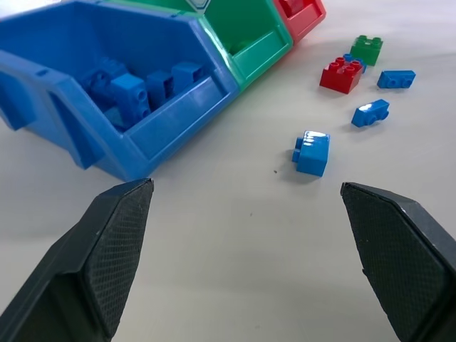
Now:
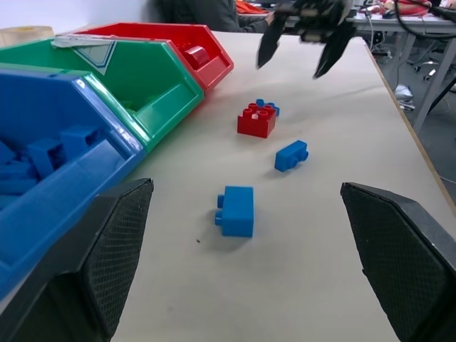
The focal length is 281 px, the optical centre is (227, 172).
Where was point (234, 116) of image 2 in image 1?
[320, 68]
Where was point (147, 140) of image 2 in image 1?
[241, 81]
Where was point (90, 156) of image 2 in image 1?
[197, 89]
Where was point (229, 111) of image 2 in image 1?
[315, 62]
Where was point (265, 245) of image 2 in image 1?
[332, 185]
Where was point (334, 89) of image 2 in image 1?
[433, 49]
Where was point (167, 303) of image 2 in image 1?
[247, 211]
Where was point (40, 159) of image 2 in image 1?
[154, 88]
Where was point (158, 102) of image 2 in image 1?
[252, 47]
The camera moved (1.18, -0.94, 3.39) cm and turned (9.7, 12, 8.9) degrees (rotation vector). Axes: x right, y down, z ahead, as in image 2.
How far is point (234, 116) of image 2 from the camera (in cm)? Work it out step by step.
In image 1: (320, 68)
Lens distortion: small
Corrected for the turn = (320, 68) rotated by (-9.7, -12, -8.9) degrees = (243, 115)
Shift in x = 243 - 234 = 9 px, too small to triangulate
Depth ~ 31.6 cm
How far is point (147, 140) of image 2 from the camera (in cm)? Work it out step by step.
In image 1: (241, 81)
Lens distortion: small
Corrected for the turn = (241, 81) rotated by (-9.7, -12, -8.9) degrees = (172, 134)
Shift in x = 172 - 147 = 25 px
Pixels from centre = 172 - 227 = -55 px
Depth = (focal length * move right - pixels from centre * move ahead) / shift = (281 * 1.18 - (-55) * 3.39) / 25 = (331.58 - (-186.45)) / 25 = 518.03 / 25 = 20.7 cm
